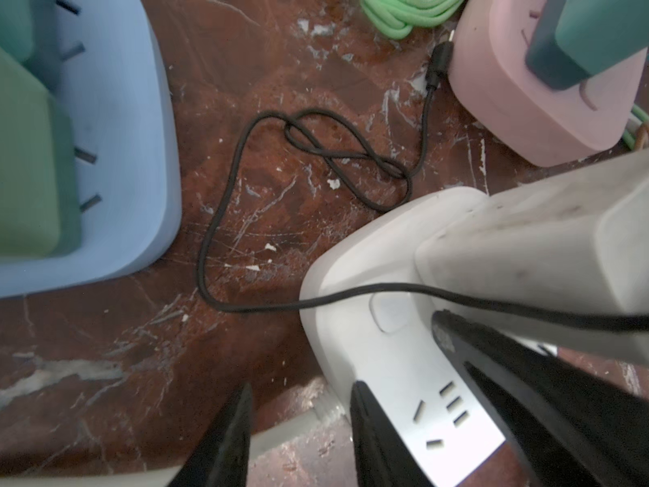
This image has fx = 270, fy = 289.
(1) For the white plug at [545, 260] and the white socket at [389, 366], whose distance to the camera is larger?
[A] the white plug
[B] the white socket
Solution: B
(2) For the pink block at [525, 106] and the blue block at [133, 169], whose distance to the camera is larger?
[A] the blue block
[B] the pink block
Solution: B
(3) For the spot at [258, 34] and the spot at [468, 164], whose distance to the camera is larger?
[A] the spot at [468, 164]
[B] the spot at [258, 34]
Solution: A
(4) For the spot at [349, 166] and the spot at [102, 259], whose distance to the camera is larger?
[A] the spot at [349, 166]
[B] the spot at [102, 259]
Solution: A
